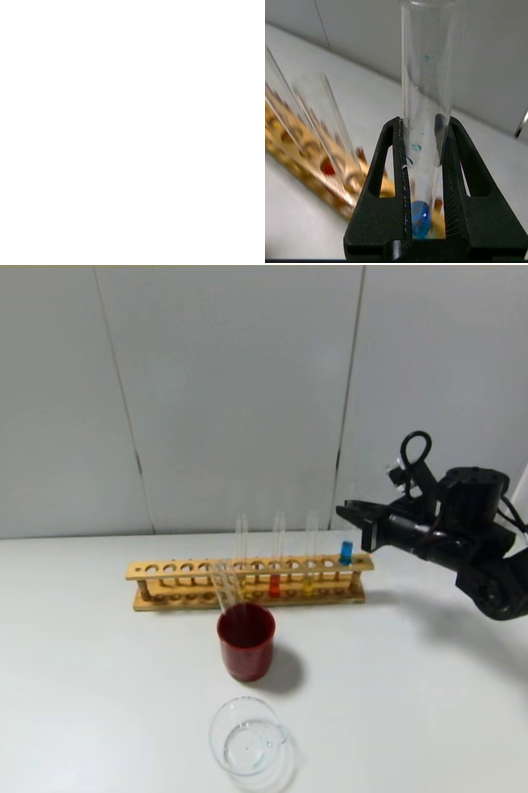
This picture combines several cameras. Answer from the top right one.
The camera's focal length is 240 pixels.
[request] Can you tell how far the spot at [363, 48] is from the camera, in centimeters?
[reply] 42.2 cm
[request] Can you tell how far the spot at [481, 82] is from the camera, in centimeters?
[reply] 30.1 cm
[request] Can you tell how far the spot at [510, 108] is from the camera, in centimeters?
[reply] 29.8 cm
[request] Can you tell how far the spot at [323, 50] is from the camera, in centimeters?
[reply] 50.6 cm
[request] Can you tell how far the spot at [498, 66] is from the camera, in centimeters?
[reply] 27.1 cm
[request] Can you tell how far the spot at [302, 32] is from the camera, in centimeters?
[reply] 52.4 cm
